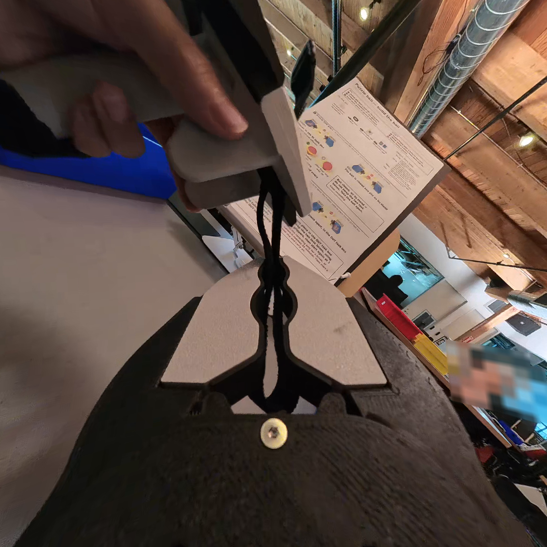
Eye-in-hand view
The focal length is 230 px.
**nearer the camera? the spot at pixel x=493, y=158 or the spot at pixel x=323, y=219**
Between the spot at pixel x=493, y=158 and the spot at pixel x=323, y=219, the one closer to the camera is the spot at pixel x=323, y=219.

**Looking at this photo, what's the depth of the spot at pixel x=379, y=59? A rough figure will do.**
The spot at pixel x=379, y=59 is at a depth of 3.6 m.

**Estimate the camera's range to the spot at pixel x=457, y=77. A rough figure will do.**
The estimated depth of the spot at pixel x=457, y=77 from the camera is 2.1 m.

